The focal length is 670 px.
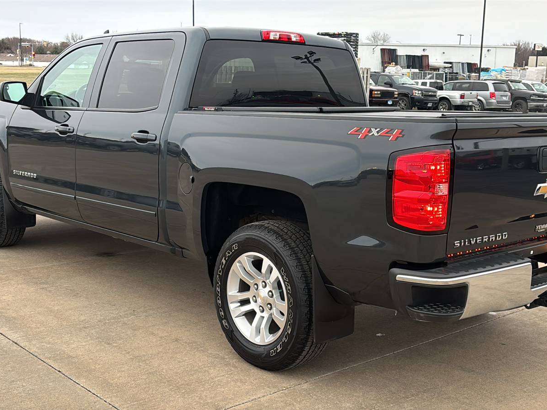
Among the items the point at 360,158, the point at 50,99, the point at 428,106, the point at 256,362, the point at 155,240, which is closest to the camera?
the point at 360,158

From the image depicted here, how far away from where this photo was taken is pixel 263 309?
3.83 m

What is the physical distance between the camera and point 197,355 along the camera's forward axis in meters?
3.95

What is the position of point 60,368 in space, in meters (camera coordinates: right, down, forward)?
(-1.17, 0.90, 3.70)

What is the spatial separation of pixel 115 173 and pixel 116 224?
38 centimetres

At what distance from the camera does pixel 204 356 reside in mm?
3933

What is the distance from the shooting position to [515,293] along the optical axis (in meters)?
3.21

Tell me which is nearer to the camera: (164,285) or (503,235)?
(503,235)

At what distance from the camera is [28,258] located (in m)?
6.07

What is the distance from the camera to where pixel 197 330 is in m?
4.36

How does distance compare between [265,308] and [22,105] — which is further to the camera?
[22,105]

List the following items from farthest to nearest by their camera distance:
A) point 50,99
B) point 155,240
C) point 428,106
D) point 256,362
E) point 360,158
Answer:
point 428,106
point 50,99
point 155,240
point 256,362
point 360,158

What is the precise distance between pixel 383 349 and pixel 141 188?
6.17ft

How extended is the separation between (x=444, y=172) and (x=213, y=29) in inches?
88.1

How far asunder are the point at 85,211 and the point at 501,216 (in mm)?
3107

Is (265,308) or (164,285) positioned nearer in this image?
(265,308)

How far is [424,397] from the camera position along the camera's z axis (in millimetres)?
3442

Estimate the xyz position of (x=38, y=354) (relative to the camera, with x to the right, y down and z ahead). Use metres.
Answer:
(-1.36, 0.86, 3.89)

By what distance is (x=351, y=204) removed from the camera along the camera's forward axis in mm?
3216

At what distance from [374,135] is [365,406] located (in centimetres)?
134

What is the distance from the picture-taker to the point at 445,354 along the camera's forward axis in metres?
4.07

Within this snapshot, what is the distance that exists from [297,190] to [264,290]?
662 millimetres

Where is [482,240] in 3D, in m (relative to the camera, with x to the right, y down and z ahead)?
(1.01, 0.17, 3.24)
